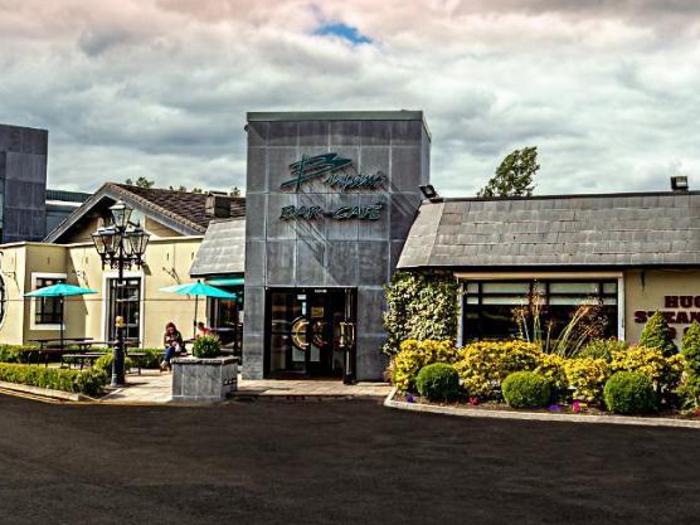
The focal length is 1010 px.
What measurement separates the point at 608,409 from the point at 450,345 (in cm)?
488

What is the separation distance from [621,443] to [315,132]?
584 inches

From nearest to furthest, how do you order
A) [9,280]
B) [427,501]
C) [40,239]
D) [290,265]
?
[427,501] → [290,265] → [9,280] → [40,239]

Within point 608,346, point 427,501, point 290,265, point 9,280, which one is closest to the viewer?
point 427,501

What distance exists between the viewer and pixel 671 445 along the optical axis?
1748cm

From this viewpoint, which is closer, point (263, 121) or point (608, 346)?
point (608, 346)

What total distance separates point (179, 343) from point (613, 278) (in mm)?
14165

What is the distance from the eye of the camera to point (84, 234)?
43561 millimetres

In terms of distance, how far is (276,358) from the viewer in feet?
98.1

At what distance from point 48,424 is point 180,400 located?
4.54 meters

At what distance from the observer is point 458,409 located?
2251cm

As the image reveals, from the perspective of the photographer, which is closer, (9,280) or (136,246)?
(136,246)

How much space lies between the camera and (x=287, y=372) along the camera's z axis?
97.6 feet

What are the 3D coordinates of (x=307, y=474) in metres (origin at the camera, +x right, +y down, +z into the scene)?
(-0.57, 2.95, 14.65)

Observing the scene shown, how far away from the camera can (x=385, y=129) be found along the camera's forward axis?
94.8 feet

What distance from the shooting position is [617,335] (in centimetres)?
2478

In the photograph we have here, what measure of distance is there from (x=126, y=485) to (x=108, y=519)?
215cm

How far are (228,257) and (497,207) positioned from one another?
10584 mm

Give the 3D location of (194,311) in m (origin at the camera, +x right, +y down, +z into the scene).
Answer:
(-5.53, 1.70, 36.98)

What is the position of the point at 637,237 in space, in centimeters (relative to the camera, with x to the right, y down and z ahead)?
(704, -62, 2441)

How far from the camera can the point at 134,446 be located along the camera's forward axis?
17.6 meters

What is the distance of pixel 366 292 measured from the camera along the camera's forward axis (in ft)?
94.9
